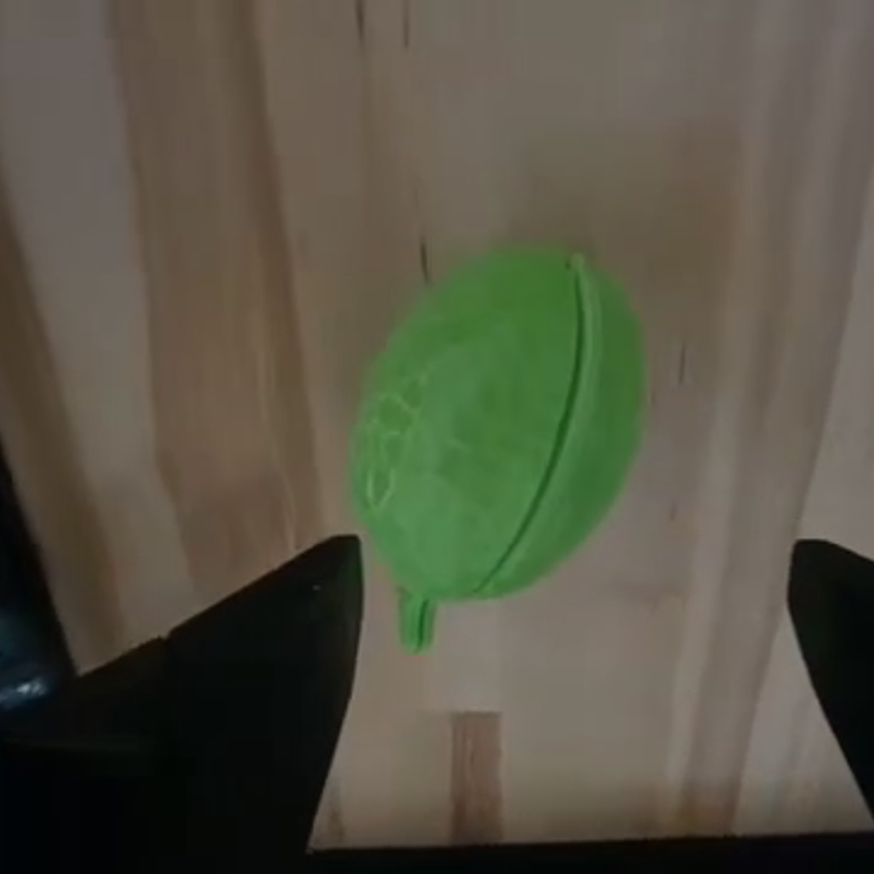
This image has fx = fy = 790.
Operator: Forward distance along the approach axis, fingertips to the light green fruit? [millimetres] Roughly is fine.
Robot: 23 mm
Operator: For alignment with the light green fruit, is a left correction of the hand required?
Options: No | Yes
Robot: Yes
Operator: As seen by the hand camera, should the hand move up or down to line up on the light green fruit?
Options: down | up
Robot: up
